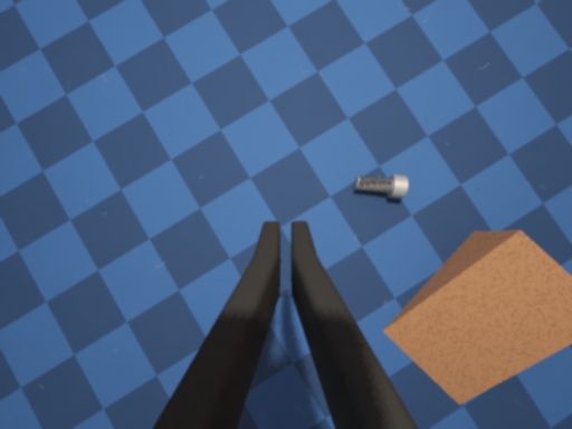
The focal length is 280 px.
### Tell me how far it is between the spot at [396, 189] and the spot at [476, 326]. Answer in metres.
Roughly 0.12 m.

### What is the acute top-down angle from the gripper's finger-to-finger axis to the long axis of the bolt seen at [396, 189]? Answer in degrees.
Roughly 6°.

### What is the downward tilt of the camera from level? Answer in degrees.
Roughly 86°.

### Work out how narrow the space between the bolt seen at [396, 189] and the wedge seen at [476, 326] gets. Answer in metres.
Roughly 0.06 m.

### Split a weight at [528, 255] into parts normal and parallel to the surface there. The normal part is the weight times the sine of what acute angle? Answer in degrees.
Roughly 67°.

